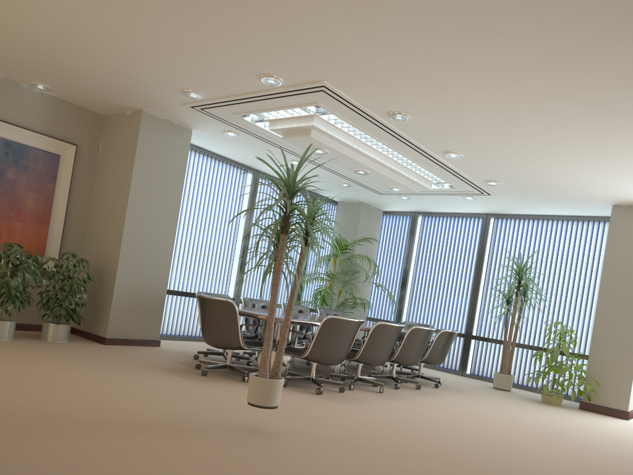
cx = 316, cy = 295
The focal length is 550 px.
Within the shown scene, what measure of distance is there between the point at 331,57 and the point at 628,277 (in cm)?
565

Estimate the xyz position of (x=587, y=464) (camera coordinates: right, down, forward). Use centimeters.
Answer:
(225, 140, 453)

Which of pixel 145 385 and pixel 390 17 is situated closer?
pixel 390 17

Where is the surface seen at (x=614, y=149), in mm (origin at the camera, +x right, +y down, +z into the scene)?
(3144, -1533, 5746)

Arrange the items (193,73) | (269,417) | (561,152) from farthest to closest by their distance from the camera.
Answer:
(561,152) > (193,73) > (269,417)

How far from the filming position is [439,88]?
4904 mm

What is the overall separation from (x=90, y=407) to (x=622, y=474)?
4.13m

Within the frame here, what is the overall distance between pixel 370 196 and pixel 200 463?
7.86 m

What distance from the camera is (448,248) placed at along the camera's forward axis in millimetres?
10609

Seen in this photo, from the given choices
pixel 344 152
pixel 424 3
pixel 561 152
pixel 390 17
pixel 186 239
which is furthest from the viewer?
pixel 186 239

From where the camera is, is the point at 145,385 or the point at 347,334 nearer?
the point at 145,385

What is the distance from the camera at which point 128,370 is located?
5.44m

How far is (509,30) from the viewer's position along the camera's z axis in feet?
12.4

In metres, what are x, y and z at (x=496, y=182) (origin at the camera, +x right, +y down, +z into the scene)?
(2.56, -1.60, 7.73)

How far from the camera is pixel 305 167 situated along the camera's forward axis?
8.75 m

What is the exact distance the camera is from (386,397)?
6.31 metres

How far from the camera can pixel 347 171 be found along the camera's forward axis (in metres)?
8.51

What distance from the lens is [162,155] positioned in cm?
725

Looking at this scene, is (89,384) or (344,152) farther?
(344,152)

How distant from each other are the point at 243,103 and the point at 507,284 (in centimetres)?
526

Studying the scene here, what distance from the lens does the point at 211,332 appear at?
5.84 m

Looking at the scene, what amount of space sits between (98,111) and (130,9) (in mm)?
3399

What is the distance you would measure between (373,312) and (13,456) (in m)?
9.28
